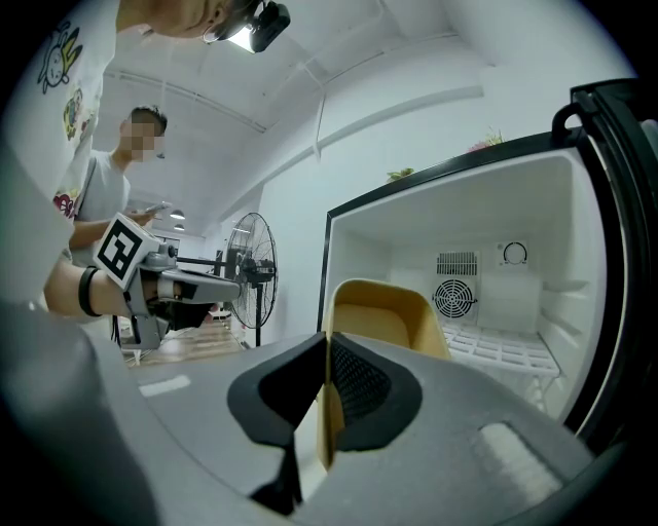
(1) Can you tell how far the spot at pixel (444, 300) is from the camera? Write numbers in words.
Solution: twenty-eight centimetres
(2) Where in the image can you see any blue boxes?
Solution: blue boxes not visible
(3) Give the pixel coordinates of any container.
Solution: (393, 315)
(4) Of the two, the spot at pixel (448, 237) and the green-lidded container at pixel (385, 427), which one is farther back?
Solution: not found
